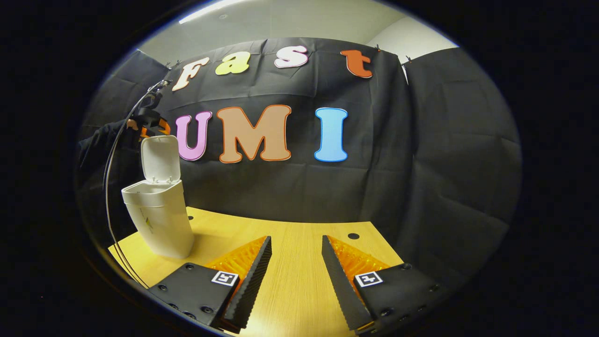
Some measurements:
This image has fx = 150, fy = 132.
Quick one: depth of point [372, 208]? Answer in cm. 74.4cm.
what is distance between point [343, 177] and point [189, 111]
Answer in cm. 94.4cm.
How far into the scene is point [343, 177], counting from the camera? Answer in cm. 71.1cm.
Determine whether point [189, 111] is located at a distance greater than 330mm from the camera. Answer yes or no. Yes.
